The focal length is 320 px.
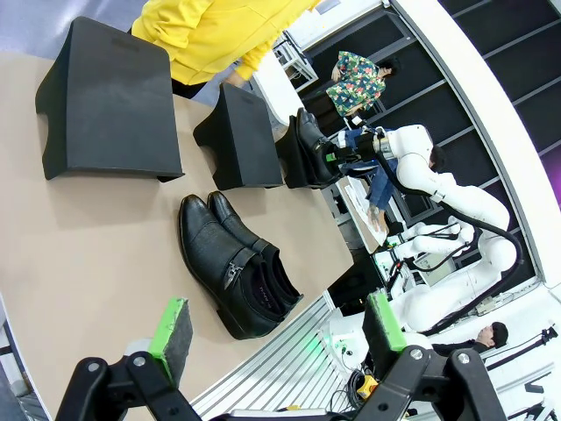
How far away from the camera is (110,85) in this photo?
38.8cm

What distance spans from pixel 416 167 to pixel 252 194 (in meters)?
0.489

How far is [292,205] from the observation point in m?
0.994

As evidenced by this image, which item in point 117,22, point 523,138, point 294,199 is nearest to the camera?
point 294,199

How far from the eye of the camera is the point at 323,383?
0.922 m

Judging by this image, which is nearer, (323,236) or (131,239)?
(131,239)

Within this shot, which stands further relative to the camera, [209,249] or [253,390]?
[253,390]

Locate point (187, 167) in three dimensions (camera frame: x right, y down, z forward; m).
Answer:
(-0.190, -0.099, 0.626)

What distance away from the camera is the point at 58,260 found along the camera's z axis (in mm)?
317

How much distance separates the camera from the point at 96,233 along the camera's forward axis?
383mm

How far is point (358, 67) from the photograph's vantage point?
318.2 cm

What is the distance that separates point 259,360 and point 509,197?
16.026ft

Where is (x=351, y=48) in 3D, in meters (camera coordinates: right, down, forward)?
(1.312, -3.043, 5.163)

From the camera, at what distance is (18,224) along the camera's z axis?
0.934 ft

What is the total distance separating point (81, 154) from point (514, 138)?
16.878 ft

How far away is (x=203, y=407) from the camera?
0.536 meters

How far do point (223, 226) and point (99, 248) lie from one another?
0.810 ft

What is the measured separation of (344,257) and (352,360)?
0.395m

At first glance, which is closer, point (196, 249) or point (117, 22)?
point (196, 249)

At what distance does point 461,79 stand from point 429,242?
3.533 metres

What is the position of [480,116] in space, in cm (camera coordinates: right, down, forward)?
(302.4, -149.4, 396.4)

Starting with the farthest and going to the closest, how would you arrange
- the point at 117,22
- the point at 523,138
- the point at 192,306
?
the point at 523,138
the point at 117,22
the point at 192,306

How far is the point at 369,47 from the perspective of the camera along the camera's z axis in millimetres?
4995
